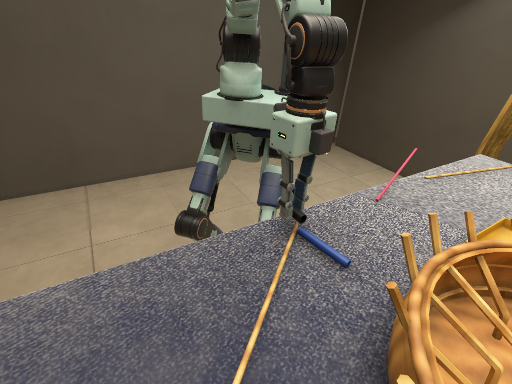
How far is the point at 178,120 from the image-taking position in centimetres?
211.9

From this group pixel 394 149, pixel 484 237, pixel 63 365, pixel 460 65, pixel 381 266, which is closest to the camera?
pixel 63 365

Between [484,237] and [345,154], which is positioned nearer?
[484,237]

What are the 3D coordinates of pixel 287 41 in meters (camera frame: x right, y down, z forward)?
(0.043, -0.204, 0.369)

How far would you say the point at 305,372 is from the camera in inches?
12.29

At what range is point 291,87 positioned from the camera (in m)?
0.40

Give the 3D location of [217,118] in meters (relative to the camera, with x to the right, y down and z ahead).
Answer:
(-0.122, -0.233, 0.860)

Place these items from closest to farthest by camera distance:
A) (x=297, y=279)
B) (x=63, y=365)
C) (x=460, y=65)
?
(x=63, y=365), (x=297, y=279), (x=460, y=65)

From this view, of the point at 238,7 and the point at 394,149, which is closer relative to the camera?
the point at 238,7

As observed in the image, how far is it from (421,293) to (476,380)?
127 mm

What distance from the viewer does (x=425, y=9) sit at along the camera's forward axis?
200.5 centimetres

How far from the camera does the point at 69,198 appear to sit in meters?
1.84

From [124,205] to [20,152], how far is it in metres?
0.70

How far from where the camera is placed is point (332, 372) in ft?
1.03

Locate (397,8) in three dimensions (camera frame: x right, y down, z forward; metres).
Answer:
(1.132, -1.468, 2.173)

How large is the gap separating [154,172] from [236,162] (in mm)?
718

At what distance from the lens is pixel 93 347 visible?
323 millimetres

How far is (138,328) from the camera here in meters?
0.35

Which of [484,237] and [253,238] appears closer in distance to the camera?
[253,238]

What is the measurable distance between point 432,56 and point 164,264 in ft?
8.01

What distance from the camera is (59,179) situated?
1889 mm

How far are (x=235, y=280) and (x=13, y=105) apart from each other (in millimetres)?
1924

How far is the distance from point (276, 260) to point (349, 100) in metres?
2.68
